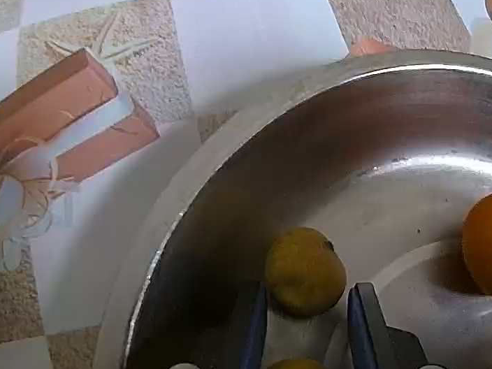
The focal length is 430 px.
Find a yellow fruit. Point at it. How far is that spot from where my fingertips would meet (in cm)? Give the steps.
Where the fingertips would meet: at (301, 292), depth ≈ 13.1 cm
Yellow fruit: at (304, 274), depth ≈ 11.9 cm
Ahead = object depth - fingertip depth = 11.9 - 13.1 = -1.2 cm
Right of the fingertips ≈ 0.1 cm
Down from the fingertips ≈ -0.8 cm
Total distance = √(ahead² + right² + down²) = √((-1.2)² + 0.1² + (-0.8)²) = 1.4 cm
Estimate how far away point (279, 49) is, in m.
0.16
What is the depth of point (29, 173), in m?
0.13
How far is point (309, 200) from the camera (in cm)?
14.1
